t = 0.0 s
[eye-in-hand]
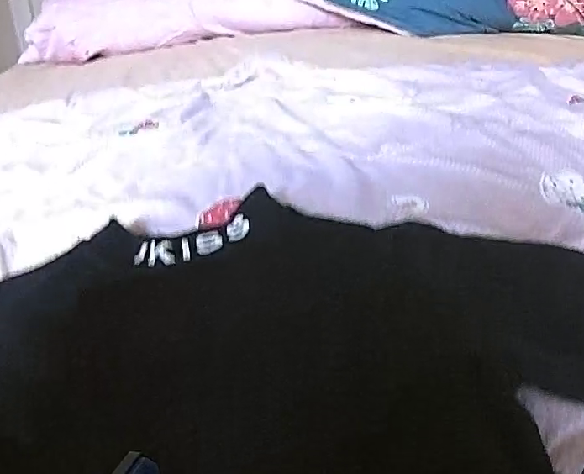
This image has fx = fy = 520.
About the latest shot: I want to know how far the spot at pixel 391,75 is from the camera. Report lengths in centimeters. 63.8 cm
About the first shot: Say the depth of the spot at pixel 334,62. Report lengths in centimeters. 81.7 cm
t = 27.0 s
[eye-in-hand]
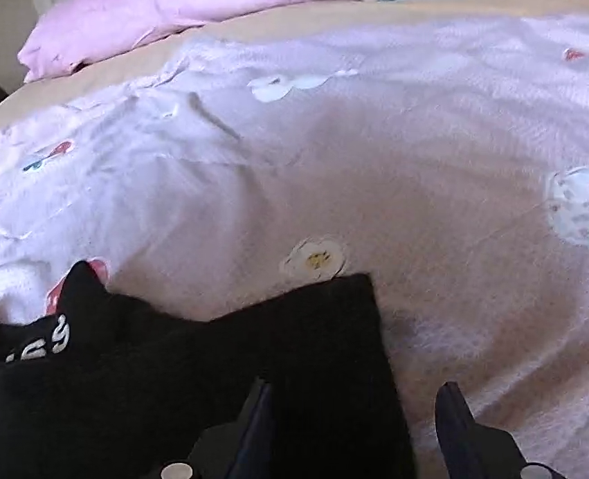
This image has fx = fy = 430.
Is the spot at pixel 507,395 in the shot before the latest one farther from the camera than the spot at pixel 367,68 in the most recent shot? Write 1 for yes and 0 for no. 0
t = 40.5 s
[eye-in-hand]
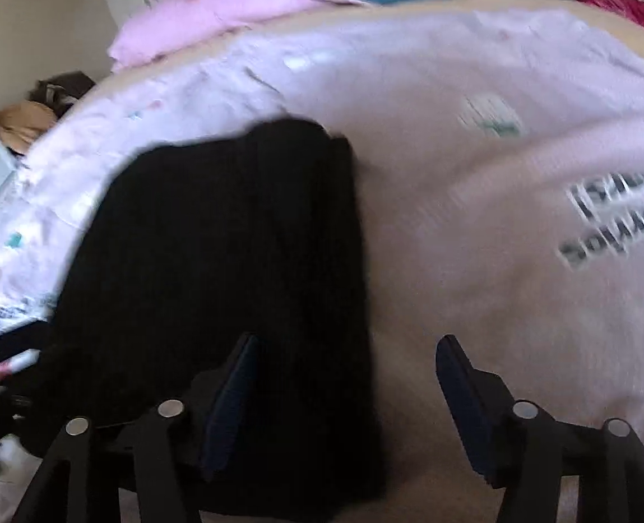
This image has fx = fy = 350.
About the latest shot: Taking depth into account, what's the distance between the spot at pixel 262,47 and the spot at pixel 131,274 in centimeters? 47.5 cm
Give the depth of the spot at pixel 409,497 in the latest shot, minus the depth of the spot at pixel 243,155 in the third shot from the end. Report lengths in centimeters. -42.6 cm
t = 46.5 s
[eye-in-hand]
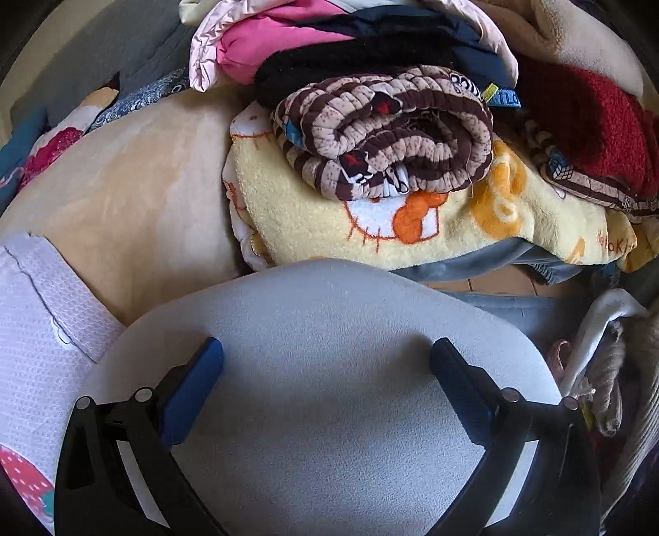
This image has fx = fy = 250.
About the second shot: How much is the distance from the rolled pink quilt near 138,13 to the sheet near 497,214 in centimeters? 97.4 cm
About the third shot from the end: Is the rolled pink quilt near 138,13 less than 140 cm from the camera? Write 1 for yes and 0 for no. 1
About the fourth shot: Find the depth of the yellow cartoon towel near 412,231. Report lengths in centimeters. 18.6 cm
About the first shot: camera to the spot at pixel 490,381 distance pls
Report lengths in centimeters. 23.5 cm
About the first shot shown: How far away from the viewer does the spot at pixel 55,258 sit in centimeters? 40.5 cm
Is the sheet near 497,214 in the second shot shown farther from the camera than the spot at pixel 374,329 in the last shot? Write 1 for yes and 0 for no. 1
